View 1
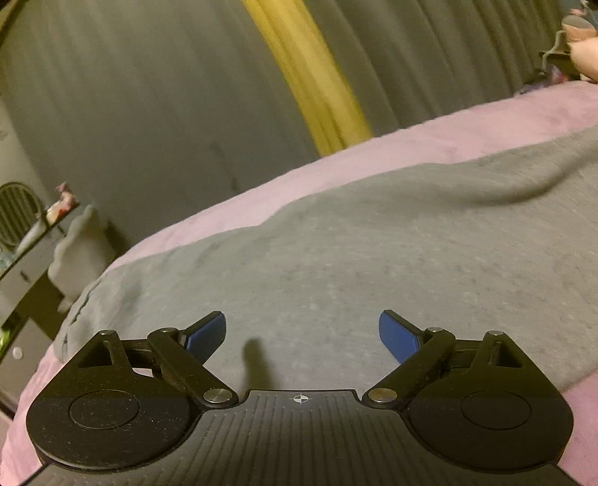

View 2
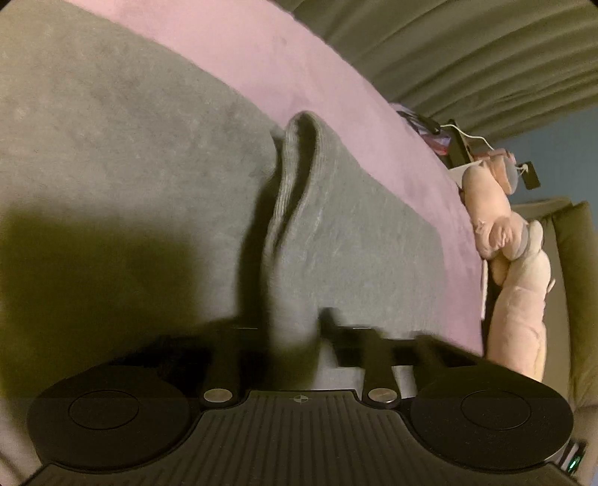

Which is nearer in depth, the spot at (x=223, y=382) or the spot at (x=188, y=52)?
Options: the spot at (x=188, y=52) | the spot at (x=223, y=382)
the spot at (x=223, y=382)
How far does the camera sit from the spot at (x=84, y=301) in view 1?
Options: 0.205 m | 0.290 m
0.290 m
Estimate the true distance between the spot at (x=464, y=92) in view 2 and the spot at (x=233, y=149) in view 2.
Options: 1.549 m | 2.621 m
1.549 m
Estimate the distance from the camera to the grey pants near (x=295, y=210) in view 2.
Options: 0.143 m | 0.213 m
0.143 m
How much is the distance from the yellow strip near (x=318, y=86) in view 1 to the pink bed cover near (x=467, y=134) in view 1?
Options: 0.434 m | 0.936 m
0.936 m
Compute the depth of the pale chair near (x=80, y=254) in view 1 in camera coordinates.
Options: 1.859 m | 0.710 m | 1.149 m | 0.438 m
1.149 m
